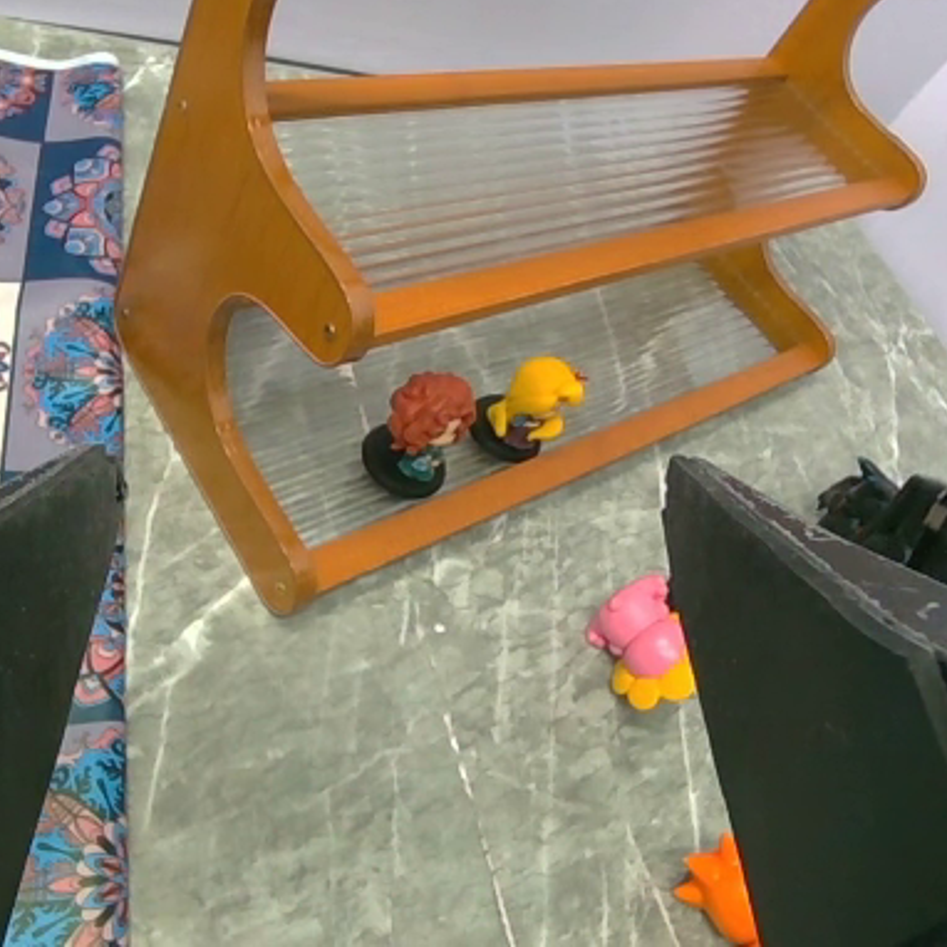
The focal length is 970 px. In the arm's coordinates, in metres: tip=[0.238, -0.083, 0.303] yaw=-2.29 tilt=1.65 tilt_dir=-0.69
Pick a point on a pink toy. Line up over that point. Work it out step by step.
Pink toy: pixel (638, 606)
Spot straight below the gripper: (92, 927)
Gap right in the image ≈ 0.228 m
Gap up in the image ≈ 0.162 m
Image right, in the arm's axes = (cos(yaw), sin(yaw)) = (cos(-2.29), sin(-2.29)) = (-0.659, -0.752)
Image up, in the arm's axes = (-sin(yaw), cos(yaw)) = (0.752, -0.659)
Move = gap right × image right + gap up × image up = 0.228 × (-0.659, -0.752) + 0.162 × (0.752, -0.659) = (-0.028, -0.278) m
Target = tip + move = (0.238, -0.083) + (-0.028, -0.278) = (0.210, -0.361) m
Distance to move = √((-0.028)² + (-0.278)²) = 0.279 m
Lined up before moving (within 0.02 m)? 0.279 ≥ 0.02, so no
